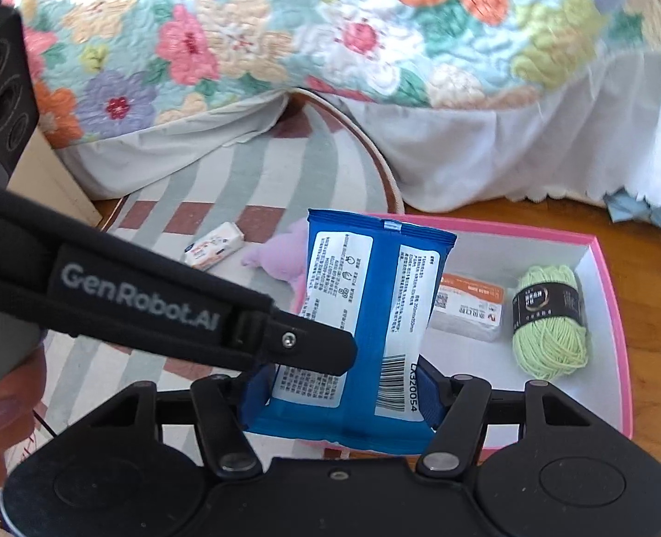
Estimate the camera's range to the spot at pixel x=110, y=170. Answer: 56.5 cm
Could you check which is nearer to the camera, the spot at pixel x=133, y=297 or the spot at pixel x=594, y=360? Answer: The spot at pixel x=133, y=297
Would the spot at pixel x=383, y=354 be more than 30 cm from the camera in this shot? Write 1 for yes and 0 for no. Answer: 0
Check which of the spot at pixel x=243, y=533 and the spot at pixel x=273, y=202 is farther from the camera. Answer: The spot at pixel x=273, y=202
